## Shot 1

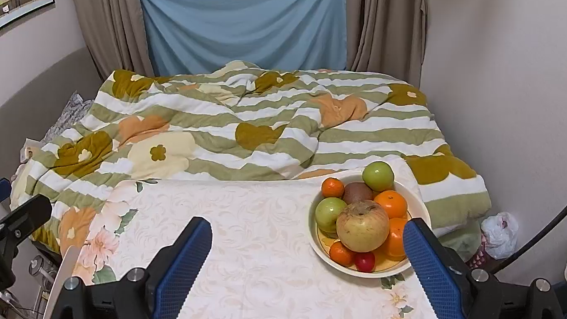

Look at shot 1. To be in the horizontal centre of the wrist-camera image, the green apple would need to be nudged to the left.
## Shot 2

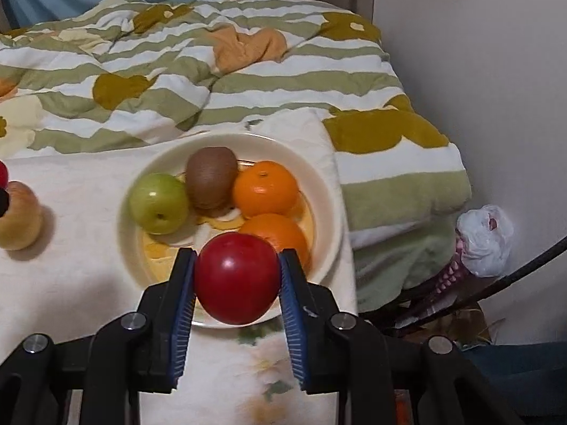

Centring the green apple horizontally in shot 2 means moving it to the right.
